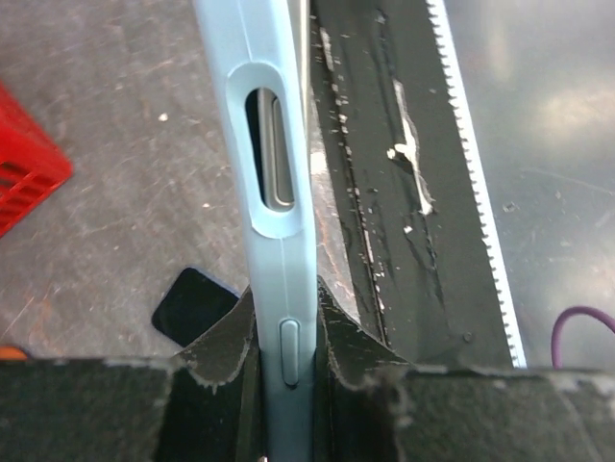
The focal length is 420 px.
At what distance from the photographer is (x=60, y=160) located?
1.195 feet

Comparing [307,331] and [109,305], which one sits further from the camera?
[109,305]

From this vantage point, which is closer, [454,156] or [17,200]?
[17,200]

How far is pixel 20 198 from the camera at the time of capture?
1.147 ft

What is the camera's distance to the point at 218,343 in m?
0.09

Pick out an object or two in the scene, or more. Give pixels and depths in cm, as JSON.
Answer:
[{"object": "case", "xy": [274, 116], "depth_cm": 6.3}]

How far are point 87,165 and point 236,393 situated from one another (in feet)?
1.37

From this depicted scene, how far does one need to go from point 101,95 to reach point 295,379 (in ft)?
1.37

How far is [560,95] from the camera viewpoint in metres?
0.42

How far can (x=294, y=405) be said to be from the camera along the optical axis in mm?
86

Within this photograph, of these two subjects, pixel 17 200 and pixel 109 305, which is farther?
pixel 109 305

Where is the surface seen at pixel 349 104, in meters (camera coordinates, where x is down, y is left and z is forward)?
(-0.127, -0.042, 0.418)

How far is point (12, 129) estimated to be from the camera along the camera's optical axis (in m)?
0.28

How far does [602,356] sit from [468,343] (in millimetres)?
134

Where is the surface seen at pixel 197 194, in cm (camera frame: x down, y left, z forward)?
(-3.5, 10.8, 40.5)

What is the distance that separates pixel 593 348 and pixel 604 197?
0.490 feet

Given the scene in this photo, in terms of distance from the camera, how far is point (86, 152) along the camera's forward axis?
0.40 metres

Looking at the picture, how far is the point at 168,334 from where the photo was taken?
15.26 inches
